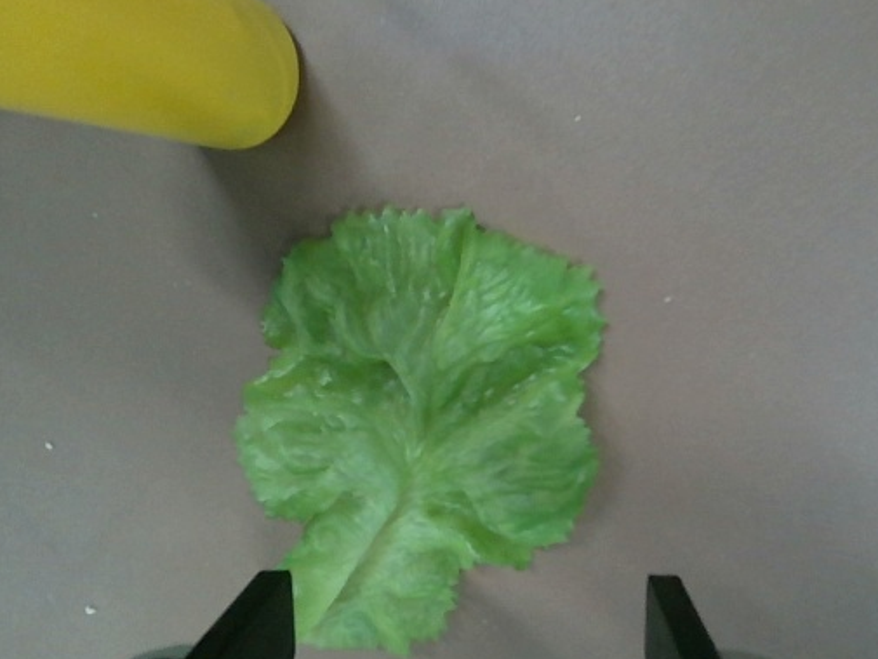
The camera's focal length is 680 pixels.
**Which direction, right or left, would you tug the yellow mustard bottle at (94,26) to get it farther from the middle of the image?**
left

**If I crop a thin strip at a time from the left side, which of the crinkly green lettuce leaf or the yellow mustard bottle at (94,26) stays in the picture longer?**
the crinkly green lettuce leaf

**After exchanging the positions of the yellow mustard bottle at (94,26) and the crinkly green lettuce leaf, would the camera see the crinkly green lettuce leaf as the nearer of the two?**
yes

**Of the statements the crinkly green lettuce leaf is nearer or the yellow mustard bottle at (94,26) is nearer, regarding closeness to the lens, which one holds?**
the yellow mustard bottle is nearer

